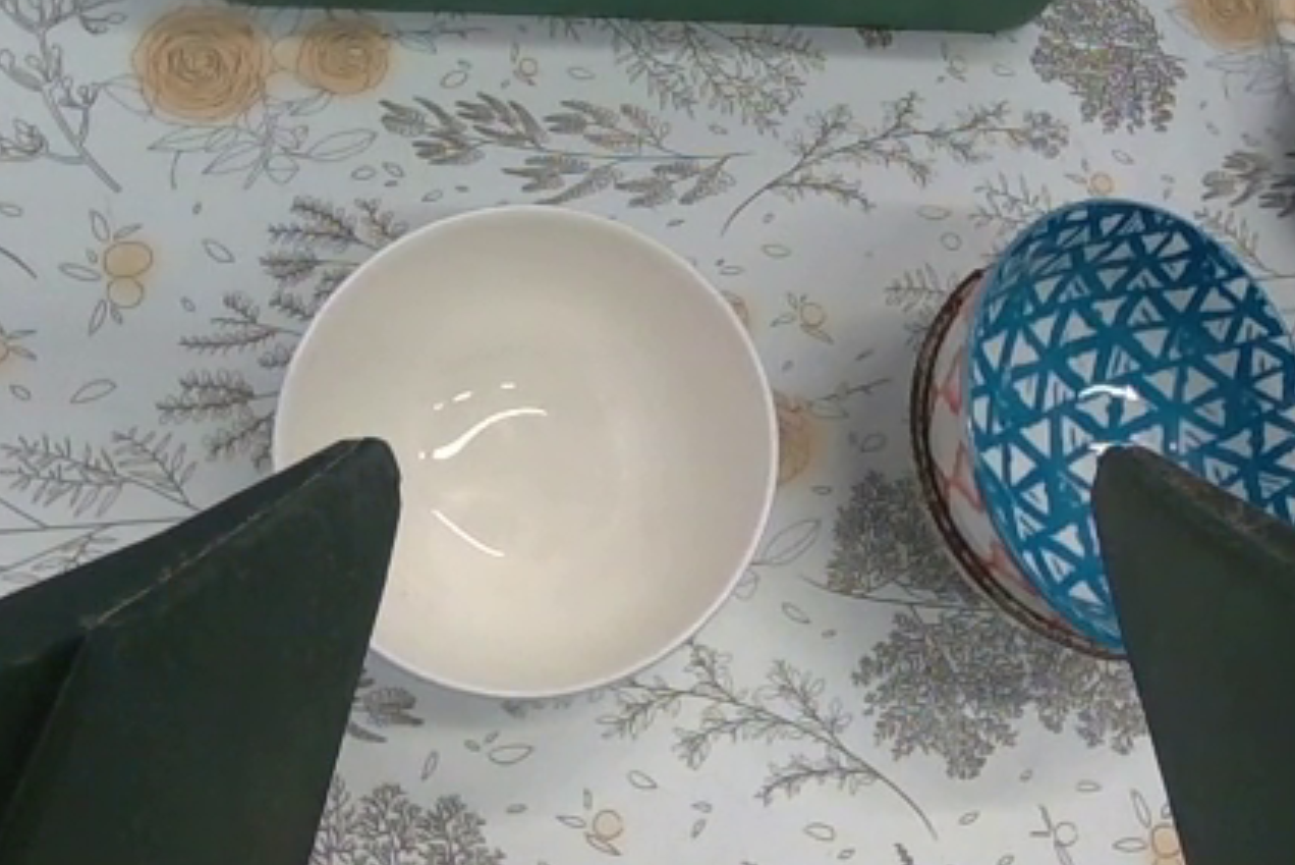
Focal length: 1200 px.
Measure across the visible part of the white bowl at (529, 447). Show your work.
True span ≈ 11.6 cm
Edge pixels: (418, 227), (652, 660)
Span in pixels = √((652 - 418)² + (660 - 227)²) = 492 px
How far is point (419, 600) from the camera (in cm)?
28.8
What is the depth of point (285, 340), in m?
0.339
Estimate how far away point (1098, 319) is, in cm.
34.7
